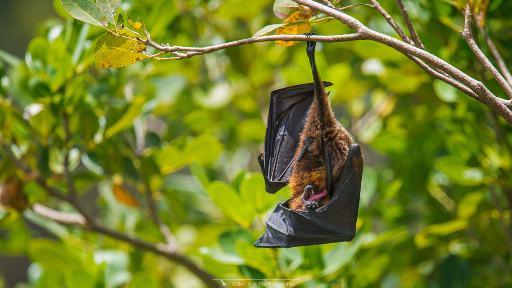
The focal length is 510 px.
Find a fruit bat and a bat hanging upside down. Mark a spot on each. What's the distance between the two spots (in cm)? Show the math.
Fruit bat: at (310, 168), depth ≈ 73.0 cm
Bat hanging upside down: at (314, 148), depth ≈ 71.4 cm
Difference in the image plane ≈ 2.8 cm
Depth difference = 73.0 - 71.4 = 1.6 cm
Total distance = √(difference in the image plane² + depth difference²) = √(2.8² + 1.6²) = 3.2 cm
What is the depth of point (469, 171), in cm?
92.6
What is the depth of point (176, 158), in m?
0.992
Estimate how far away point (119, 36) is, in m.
0.579
